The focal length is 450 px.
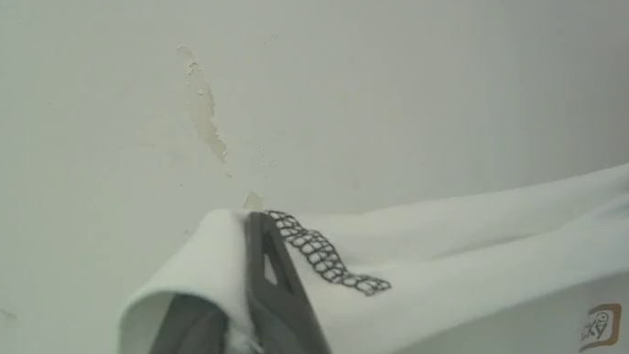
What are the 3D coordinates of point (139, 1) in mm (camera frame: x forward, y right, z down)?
(294, -118, -120)

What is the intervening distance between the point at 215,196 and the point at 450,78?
25.0 cm

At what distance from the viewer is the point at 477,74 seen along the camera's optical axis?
0.451 metres

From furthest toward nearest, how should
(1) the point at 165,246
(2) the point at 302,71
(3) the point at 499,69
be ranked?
(3) the point at 499,69, (2) the point at 302,71, (1) the point at 165,246

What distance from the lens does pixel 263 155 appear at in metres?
0.333

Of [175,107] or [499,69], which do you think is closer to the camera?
[175,107]

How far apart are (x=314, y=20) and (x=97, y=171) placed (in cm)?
20.3

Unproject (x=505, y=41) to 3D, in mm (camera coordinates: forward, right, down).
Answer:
(475, 189, -136)

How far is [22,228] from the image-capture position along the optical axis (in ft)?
0.834

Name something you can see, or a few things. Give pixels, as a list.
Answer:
- tan label (600, 327)
- garment (495, 273)

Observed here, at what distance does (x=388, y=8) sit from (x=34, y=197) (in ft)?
1.042

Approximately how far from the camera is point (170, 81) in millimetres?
302

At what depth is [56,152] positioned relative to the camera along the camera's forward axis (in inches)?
10.43

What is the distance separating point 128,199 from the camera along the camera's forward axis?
28.5 cm

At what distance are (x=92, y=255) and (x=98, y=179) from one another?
0.163 ft

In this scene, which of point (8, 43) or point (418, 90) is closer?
point (8, 43)

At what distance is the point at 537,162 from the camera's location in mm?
478

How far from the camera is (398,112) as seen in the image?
39.9 cm
